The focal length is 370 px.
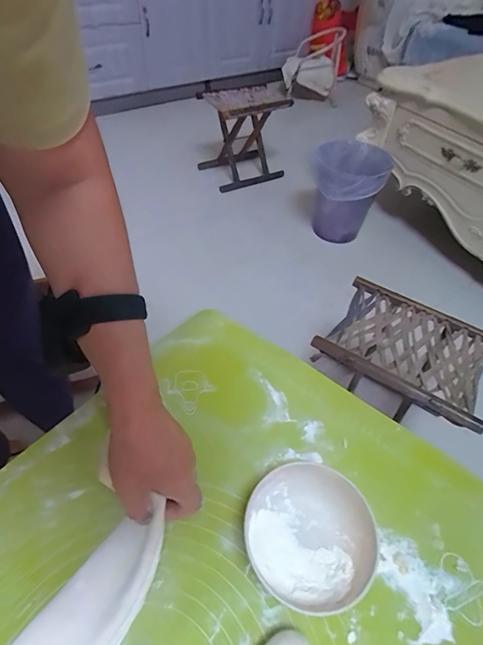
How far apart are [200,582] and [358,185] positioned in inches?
46.08

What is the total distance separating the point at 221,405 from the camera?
17.03 inches

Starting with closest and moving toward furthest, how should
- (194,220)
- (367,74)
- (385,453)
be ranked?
(385,453) < (194,220) < (367,74)

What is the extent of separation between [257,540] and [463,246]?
1242 millimetres

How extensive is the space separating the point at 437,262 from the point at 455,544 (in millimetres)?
1226

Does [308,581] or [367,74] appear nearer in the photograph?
[308,581]

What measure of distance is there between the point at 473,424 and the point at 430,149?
37.17 inches

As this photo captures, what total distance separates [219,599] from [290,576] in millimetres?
64

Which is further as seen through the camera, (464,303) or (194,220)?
(194,220)

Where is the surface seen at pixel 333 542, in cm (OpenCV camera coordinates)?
(8.6, 20.4, 34.6)

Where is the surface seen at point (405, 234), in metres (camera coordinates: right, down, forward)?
(0.648, -0.348, 1.474)

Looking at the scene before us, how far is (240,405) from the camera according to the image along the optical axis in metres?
0.433

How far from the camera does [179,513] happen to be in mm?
337

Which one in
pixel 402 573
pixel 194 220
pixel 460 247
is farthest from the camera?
pixel 194 220

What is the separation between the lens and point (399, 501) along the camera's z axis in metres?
0.379

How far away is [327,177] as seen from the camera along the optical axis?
1.246 meters

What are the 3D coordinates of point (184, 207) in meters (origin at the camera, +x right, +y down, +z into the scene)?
(-0.278, -0.555, 1.806)

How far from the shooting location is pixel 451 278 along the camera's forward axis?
52.32 inches

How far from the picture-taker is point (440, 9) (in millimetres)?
1886

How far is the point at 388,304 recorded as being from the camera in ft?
2.627

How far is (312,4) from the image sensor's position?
7.311ft

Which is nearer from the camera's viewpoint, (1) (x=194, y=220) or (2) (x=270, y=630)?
(2) (x=270, y=630)

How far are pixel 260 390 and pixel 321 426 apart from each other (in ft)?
0.266
